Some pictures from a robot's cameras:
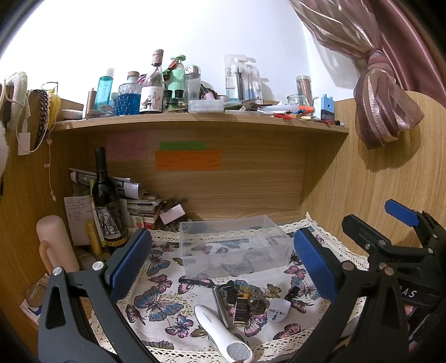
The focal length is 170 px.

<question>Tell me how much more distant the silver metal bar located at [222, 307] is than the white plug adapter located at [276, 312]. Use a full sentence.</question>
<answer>With the white plug adapter located at [276, 312] set to zero depth, the silver metal bar located at [222, 307] sits at 40 mm.</answer>
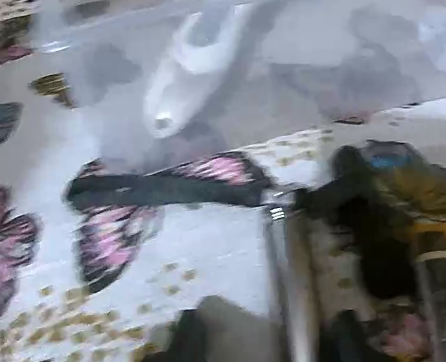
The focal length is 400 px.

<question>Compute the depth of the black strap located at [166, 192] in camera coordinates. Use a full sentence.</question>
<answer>The picture puts the black strap located at [166, 192] at a depth of 149 mm.</answer>
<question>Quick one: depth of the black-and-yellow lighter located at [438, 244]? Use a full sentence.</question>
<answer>From the lens, the black-and-yellow lighter located at [438, 244] is about 128 mm away.</answer>
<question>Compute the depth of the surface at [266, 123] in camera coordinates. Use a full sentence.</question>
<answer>Measured from the camera, the surface at [266, 123] is 157 mm away.</answer>
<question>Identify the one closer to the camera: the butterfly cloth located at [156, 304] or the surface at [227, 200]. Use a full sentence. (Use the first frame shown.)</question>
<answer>Looking at the butterfly cloth located at [156, 304] and the surface at [227, 200], what sits nearer the lens is the butterfly cloth located at [156, 304].</answer>
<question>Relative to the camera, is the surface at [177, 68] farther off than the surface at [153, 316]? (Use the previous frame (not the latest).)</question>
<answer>yes</answer>
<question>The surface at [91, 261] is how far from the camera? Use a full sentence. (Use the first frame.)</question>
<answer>The depth of the surface at [91, 261] is 323 mm.</answer>
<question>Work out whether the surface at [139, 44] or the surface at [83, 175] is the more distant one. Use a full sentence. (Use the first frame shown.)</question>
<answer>Given the surface at [139, 44] and the surface at [83, 175], the farther one from the lens is the surface at [139, 44].</answer>
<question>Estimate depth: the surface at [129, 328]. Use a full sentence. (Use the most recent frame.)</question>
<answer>The estimated depth of the surface at [129, 328] from the camera is 120 mm.</answer>
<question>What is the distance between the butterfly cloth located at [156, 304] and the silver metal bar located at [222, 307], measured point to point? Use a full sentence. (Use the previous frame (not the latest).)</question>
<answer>A string stretched from the butterfly cloth located at [156, 304] to the silver metal bar located at [222, 307] would measure 123 mm.</answer>
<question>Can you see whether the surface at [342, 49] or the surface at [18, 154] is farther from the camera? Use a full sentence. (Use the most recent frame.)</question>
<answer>Of the surface at [342, 49] and the surface at [18, 154], the one with the larger depth is the surface at [18, 154].</answer>
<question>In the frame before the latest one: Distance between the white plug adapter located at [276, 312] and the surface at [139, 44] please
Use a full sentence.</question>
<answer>The Euclidean distance from the white plug adapter located at [276, 312] to the surface at [139, 44] measures 828 mm.</answer>
